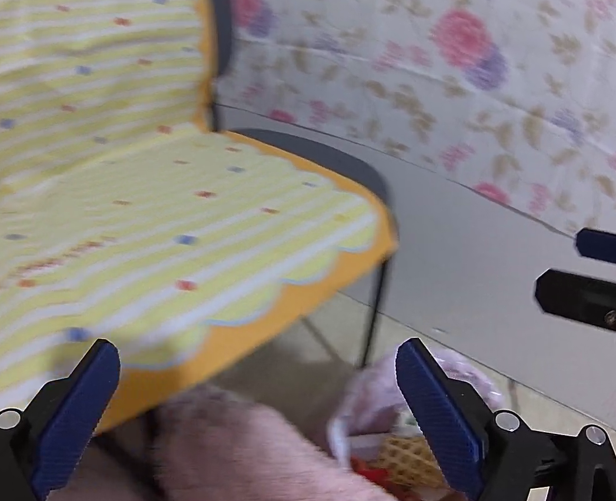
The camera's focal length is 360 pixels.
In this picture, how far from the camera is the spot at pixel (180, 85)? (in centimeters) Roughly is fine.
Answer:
52 centimetres
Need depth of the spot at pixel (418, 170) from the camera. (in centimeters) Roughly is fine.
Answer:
70 centimetres
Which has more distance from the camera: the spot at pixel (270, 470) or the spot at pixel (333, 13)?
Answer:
the spot at pixel (333, 13)
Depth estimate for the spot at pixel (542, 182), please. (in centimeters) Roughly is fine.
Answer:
57 centimetres
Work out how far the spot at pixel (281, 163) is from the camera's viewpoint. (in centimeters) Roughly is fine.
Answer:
48 centimetres
